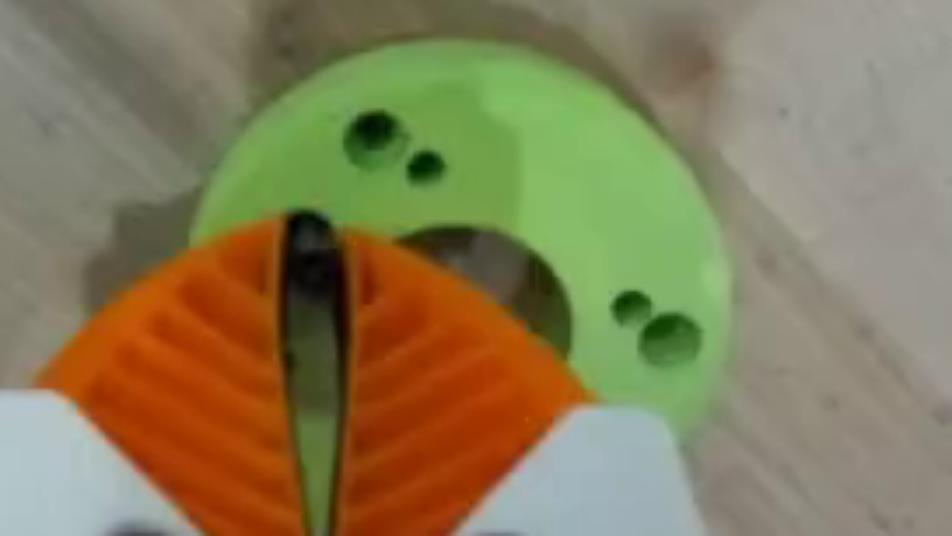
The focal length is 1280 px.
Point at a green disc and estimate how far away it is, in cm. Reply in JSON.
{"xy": [449, 134], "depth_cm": 19.4}
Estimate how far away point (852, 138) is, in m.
0.214
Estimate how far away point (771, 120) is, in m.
0.213
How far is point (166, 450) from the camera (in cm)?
15.1
